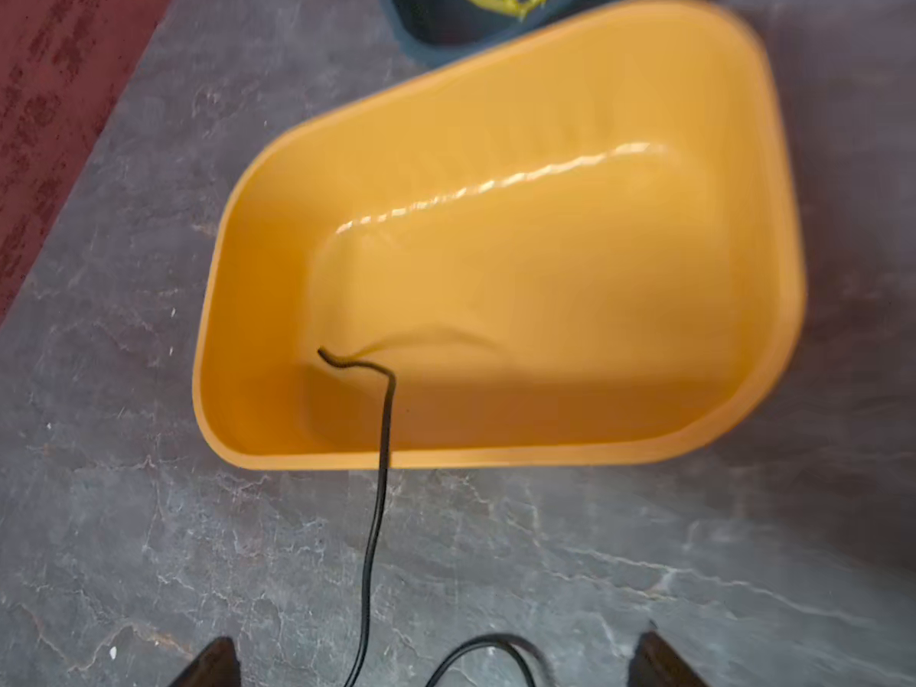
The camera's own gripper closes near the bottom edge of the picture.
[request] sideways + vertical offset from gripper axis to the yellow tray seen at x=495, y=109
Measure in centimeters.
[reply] Right 3.5 cm, then up 8.3 cm
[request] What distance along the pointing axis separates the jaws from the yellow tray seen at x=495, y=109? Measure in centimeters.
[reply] 20.5 cm
